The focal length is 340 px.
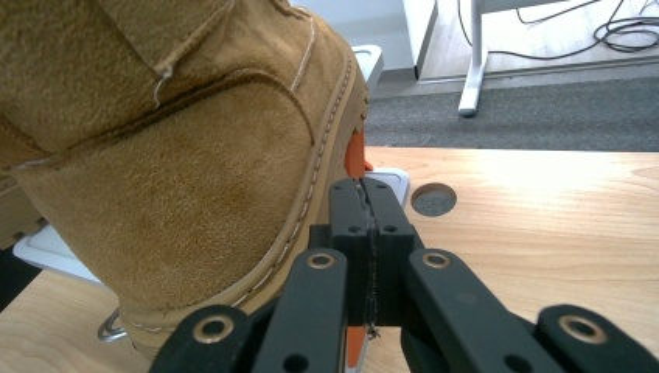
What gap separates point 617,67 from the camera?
1.31 m

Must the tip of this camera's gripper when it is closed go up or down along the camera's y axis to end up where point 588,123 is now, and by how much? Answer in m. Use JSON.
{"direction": "up", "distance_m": 0.225}

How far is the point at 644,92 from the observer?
119.1 cm

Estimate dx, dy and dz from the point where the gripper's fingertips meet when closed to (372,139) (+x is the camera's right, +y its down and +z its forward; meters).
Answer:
(0.183, -0.213, 1.383)

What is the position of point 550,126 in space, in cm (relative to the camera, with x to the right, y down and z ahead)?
(80.6, -21.5, 121.7)

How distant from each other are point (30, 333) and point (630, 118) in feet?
5.33

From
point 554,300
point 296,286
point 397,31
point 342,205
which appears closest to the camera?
point 296,286

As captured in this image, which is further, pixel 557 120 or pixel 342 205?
pixel 557 120

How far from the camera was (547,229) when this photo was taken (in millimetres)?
315

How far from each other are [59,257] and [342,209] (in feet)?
0.80

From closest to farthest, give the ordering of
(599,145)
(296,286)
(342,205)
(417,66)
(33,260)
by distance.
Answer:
(296,286)
(342,205)
(33,260)
(599,145)
(417,66)

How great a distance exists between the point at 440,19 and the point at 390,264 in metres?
2.29

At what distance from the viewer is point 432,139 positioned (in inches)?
53.70

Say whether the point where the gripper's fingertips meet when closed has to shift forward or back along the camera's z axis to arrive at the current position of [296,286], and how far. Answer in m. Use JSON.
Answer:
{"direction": "back", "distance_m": 0.049}

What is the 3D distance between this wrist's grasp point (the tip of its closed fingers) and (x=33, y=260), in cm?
26.2

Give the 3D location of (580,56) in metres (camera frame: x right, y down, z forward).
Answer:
(1.071, -0.550, 1.426)

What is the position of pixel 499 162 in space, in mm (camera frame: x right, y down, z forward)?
(196, -27, 386)

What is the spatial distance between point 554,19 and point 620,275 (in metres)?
1.88

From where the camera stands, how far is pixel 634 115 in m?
1.14

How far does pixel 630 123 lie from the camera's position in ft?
3.68

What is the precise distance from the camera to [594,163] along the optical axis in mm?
347

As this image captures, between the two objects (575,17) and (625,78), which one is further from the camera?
(575,17)

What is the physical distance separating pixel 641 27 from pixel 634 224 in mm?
1699

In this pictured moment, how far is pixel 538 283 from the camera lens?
28.5cm

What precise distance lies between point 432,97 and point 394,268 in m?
1.60

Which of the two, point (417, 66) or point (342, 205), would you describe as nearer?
point (342, 205)

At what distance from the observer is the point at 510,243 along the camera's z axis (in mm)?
317
